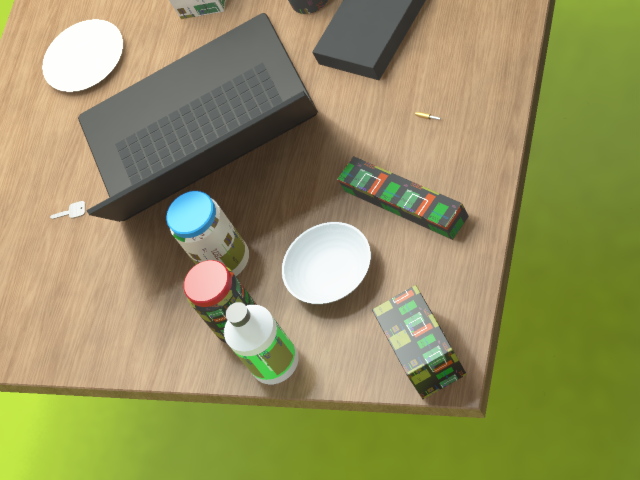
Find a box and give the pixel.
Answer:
[419,342]

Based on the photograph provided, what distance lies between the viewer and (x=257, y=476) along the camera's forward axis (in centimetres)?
305.5

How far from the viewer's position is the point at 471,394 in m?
2.19

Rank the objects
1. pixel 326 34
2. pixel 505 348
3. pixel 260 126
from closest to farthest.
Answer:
pixel 260 126, pixel 326 34, pixel 505 348

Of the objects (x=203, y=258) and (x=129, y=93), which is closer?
(x=203, y=258)

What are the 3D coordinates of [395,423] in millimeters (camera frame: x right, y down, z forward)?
(136, 331, 3017)

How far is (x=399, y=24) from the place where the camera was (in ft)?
8.24

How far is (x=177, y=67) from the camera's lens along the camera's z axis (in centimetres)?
264.1

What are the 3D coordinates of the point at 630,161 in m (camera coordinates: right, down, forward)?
(0.582, -0.147, 3.134)

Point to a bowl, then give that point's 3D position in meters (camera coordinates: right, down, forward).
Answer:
[326,263], at (0.009, 0.033, 2.366)

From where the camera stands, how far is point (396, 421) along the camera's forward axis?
3018 millimetres

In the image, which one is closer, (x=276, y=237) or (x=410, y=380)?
(x=410, y=380)

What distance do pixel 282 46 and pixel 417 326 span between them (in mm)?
610

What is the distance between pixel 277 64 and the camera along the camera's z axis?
2576mm

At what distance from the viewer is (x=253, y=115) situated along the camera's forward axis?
99.92 inches

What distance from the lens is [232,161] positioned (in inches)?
99.20

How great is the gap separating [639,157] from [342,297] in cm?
103.7

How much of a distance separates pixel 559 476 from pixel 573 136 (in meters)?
0.70

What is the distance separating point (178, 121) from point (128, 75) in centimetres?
15.8
